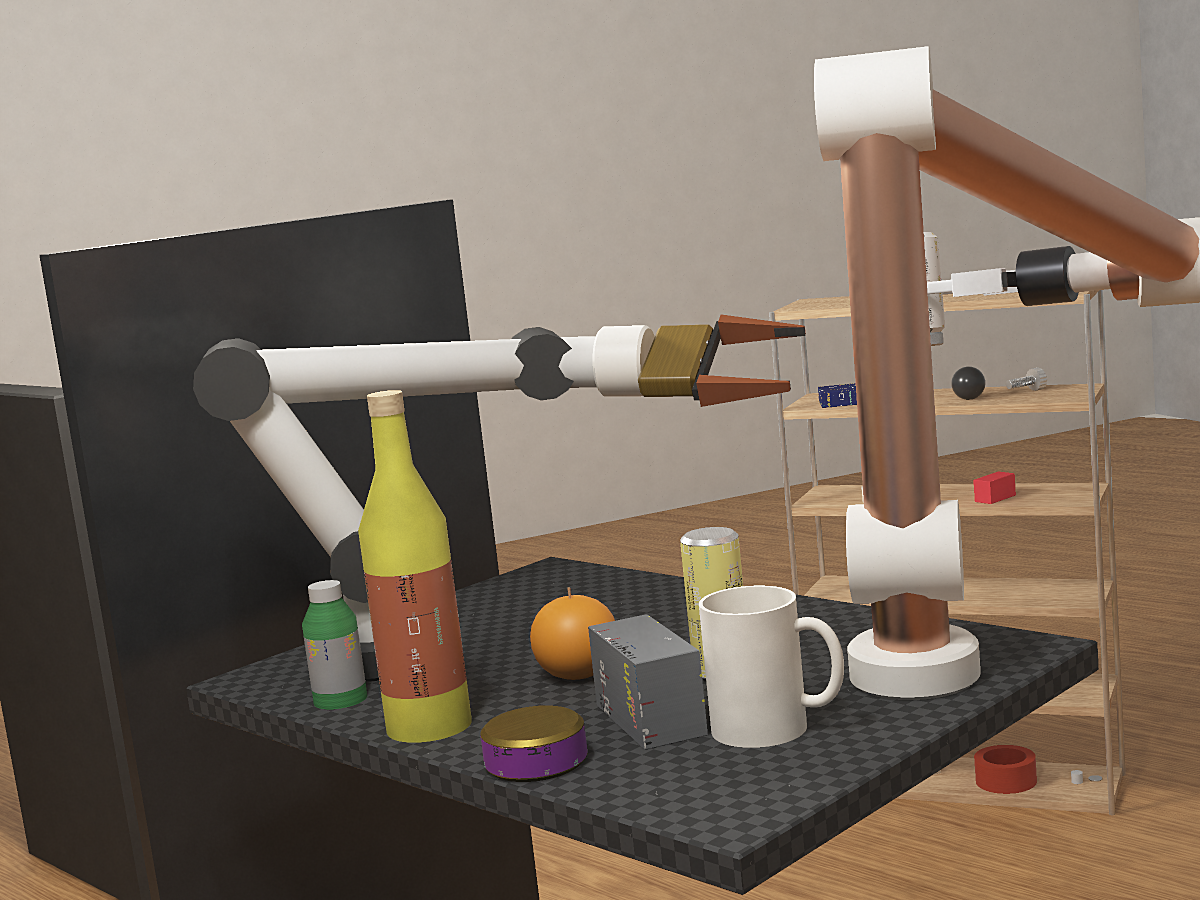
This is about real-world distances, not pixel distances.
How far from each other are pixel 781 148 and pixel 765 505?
3.824 ft

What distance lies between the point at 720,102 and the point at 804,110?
30.4 cm

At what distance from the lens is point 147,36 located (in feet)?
14.670

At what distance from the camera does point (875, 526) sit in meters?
1.360

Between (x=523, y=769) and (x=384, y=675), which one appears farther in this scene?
(x=384, y=675)

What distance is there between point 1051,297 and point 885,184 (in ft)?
1.454

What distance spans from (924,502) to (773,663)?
7.81 inches

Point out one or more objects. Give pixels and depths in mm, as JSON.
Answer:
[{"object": "box", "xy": [648, 681], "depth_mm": 1306}]

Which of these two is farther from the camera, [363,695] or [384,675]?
[363,695]

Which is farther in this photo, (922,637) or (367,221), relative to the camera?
(367,221)

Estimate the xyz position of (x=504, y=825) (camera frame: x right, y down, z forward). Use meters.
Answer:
(-0.125, 0.490, 2.090)

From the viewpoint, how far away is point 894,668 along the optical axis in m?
1.356

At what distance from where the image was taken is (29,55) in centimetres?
436.8

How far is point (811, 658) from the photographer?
4.895 feet

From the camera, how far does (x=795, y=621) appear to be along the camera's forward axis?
4.257 feet

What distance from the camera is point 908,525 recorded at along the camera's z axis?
135.3cm

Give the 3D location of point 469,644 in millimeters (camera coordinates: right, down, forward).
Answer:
(-134, 200, 1647)

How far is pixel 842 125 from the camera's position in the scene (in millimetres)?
1321
